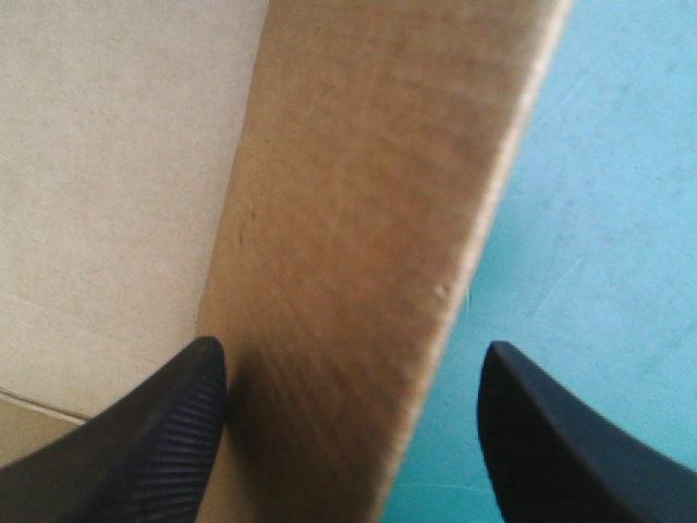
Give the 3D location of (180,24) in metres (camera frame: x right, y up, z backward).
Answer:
(-0.050, 0.064, -0.163)

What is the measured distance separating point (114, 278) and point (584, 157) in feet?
0.508

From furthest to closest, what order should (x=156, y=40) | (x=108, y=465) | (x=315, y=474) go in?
(x=156, y=40) > (x=315, y=474) > (x=108, y=465)

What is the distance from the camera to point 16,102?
0.565 ft

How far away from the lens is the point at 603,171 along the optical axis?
0.162 meters

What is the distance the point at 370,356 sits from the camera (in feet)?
0.275

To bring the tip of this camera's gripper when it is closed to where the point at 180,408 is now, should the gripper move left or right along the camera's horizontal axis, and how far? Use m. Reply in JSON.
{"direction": "left", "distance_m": 0.030}

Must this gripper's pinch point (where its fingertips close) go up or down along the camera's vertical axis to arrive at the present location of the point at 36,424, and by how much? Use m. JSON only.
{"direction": "down", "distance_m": 0.033}

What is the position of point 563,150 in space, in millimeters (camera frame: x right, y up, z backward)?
(65, 26, -162)

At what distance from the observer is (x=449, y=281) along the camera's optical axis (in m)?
0.073

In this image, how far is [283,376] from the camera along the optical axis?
109 mm

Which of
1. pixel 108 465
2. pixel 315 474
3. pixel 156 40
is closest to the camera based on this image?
pixel 108 465

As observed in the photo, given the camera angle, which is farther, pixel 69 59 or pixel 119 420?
pixel 69 59

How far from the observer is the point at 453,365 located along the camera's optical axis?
0.179 meters

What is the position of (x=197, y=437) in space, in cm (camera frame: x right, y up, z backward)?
(-2.8, -3.8, -10.2)

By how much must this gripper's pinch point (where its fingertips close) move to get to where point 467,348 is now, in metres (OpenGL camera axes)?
(0.038, -0.005, -0.055)

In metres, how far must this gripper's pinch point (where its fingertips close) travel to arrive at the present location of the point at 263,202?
0.049

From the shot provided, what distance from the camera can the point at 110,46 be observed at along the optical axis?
0.166 m

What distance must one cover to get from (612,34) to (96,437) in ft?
0.525

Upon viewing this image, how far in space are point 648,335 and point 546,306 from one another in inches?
1.30

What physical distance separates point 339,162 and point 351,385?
0.135 ft

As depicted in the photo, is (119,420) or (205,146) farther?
(205,146)

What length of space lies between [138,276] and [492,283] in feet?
0.383

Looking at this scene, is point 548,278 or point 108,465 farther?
point 548,278

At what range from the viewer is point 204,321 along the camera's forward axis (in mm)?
171

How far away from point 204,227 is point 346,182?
9.0 centimetres

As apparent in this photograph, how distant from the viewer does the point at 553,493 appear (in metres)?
0.084
